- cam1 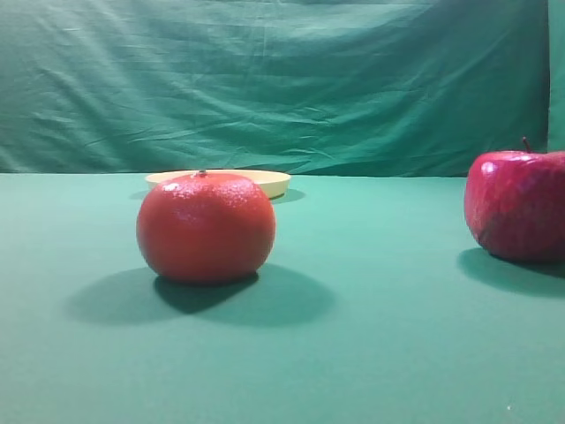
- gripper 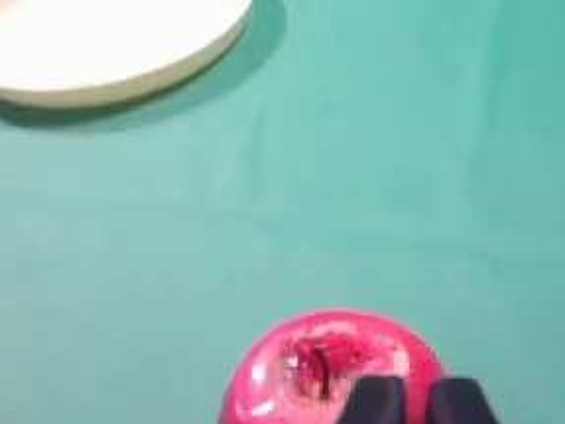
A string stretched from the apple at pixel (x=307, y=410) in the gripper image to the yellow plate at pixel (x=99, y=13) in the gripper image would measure sixteen inches.
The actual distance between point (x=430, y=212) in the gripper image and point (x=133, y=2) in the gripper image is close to eleven inches.
